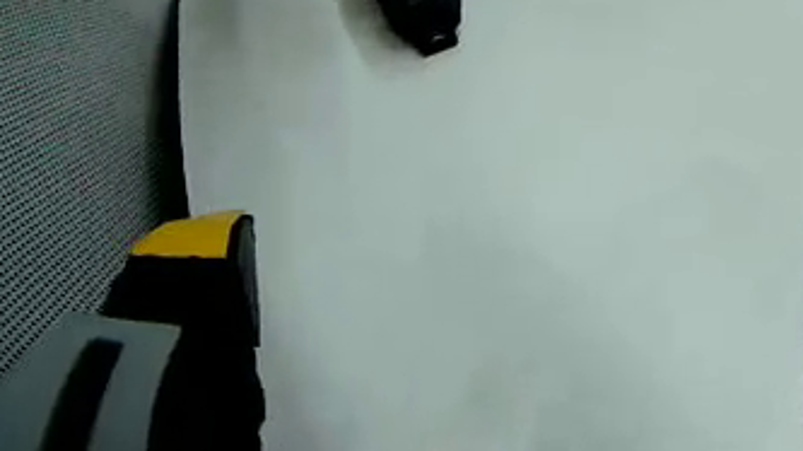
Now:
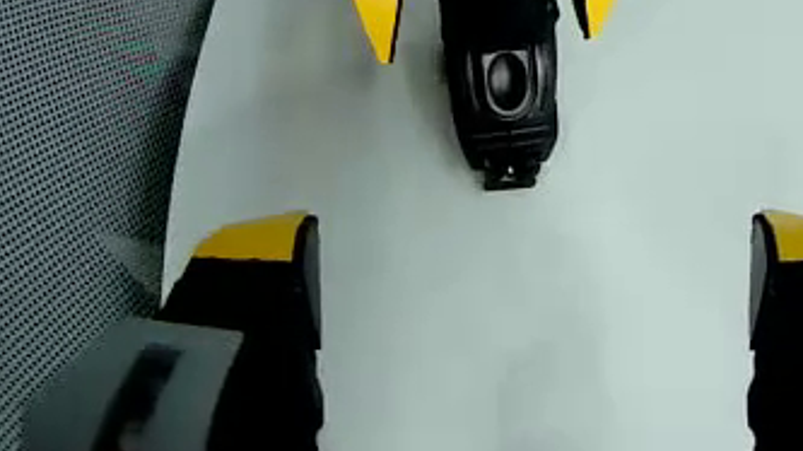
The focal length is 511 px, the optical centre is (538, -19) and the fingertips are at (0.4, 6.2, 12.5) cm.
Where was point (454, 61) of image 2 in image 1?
out of view
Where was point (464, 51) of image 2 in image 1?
out of view
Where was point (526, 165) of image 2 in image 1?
[449, 27]
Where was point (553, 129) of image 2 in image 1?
out of view
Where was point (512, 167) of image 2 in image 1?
[436, 30]
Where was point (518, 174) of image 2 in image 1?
[444, 35]
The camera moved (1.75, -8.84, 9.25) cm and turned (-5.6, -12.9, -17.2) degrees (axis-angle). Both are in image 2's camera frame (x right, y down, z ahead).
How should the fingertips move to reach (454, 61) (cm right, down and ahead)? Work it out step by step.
In image 1: out of view, so can't triangulate
Estimated depth ≈ 19.7 cm
Right of the camera = (x - centre x) · depth / focal length = (454 - 538) · 19.7 / 511 = -3.2 cm
Down from the camera = (y - centre y) · depth / focal length = (61 - (-19)) · 19.7 / 511 = 3.1 cm
Offset = (right, down, depth) - fingertips = (-3.2, 3.1, 19.7) - (0.4, 6.2, 12.5) = (-3.6, -3.1, 7.2) cm
Is that point where the fingertips would close? no
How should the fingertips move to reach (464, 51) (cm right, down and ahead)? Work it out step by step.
In image 1: out of view, so can't triangulate
Estimated depth ≈ 19.1 cm
Right of the camera = (x - centre x) · depth / focal length = (464 - 538) · 19.1 / 511 = -2.8 cm
Down from the camera = (y - centre y) · depth / focal length = (51 - (-19)) · 19.1 / 511 = 2.6 cm
Offset = (right, down, depth) - fingertips = (-2.8, 2.6, 19.1) - (0.4, 6.2, 12.5) = (-3.2, -3.6, 6.6) cm
Is that point where the fingertips would close? no
